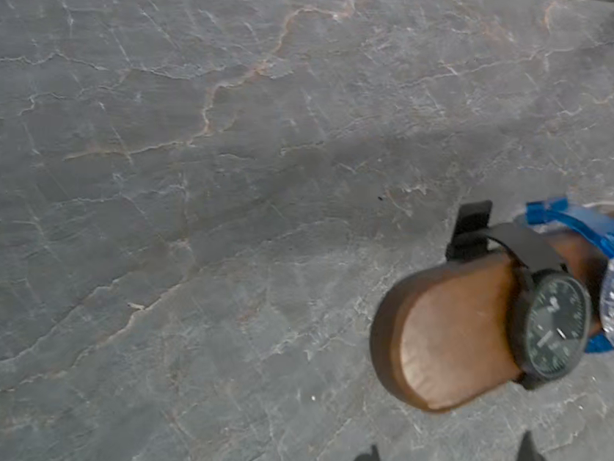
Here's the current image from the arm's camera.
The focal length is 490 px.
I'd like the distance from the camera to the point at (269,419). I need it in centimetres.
about 29.6 cm
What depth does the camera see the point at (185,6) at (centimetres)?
about 39.1 cm
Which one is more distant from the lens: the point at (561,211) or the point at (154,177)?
the point at (154,177)
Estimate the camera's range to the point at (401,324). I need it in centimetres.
about 16.5 cm
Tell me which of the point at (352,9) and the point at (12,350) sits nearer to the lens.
the point at (12,350)
